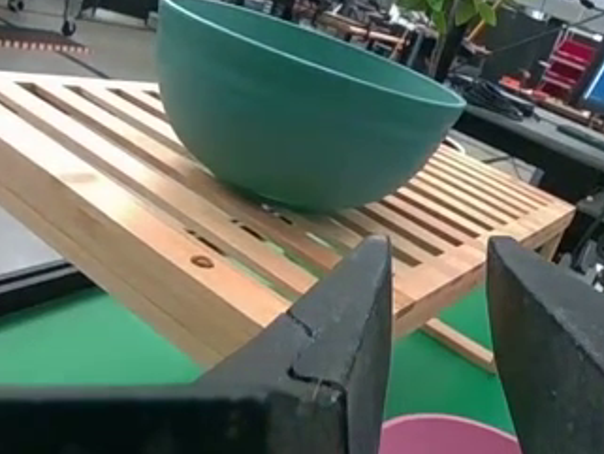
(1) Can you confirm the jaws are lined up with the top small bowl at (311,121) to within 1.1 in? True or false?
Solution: False.
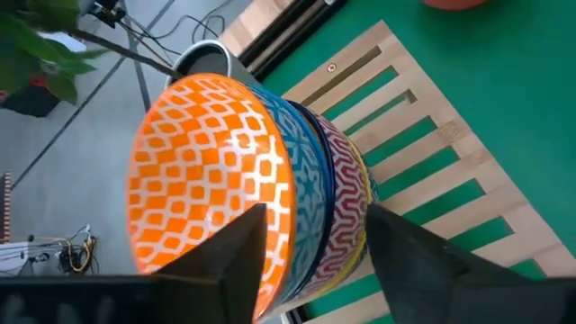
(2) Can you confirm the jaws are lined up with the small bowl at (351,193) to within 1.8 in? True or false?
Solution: True.
